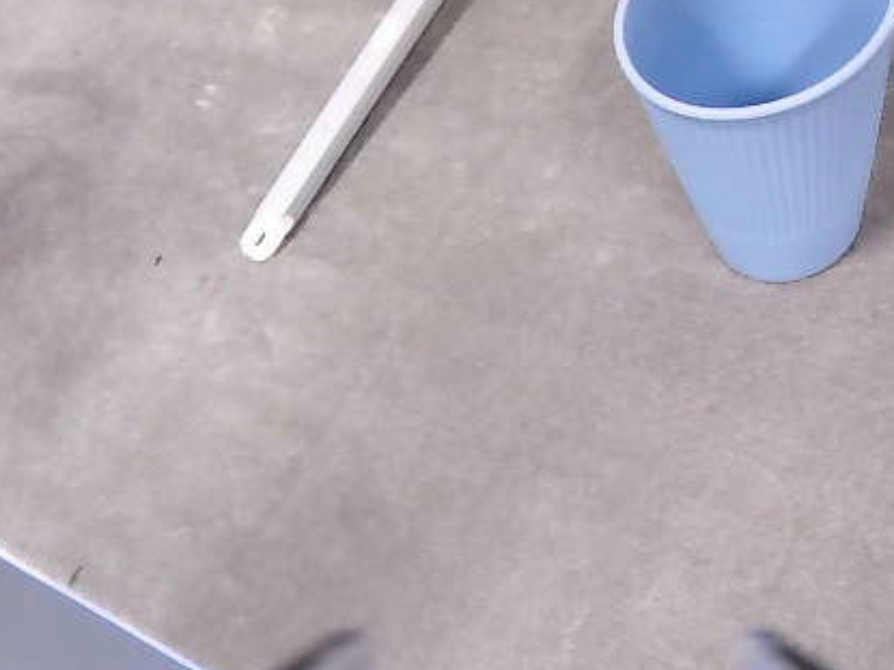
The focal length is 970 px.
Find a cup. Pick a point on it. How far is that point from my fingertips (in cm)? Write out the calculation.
Where the fingertips would meet: pixel (556, 654), depth ≈ 13.4 cm
Cup: pixel (752, 54), depth ≈ 33.9 cm
Ahead = object depth − fingertip depth = 33.9 − 13.4 = 20.5 cm
Right of the fingertips ≈ 6.8 cm
Down from the fingertips ≈ -16.9 cm
Distance = √(ahead² + right² + down²) = √(20.5² + 6.8² + (-16.9)²) = 27.4 cm
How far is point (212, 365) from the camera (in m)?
0.439
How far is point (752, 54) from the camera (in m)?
0.339
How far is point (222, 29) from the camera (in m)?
0.526
